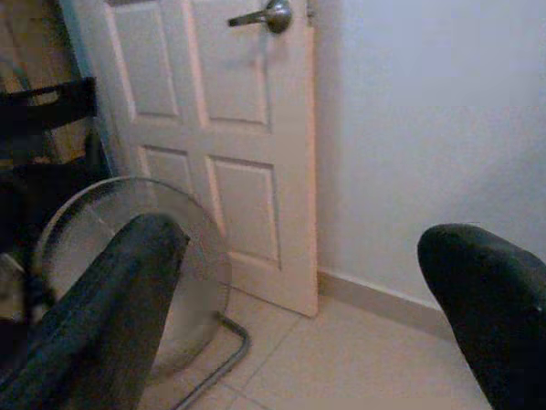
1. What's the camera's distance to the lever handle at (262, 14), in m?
0.726 meters
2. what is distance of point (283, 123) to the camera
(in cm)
85.3 centimeters
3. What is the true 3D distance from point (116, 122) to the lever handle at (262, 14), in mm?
663 millimeters
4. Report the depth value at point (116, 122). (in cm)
117.6 centimeters
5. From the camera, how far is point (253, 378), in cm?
92.1 centimeters
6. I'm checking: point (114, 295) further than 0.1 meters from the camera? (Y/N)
N
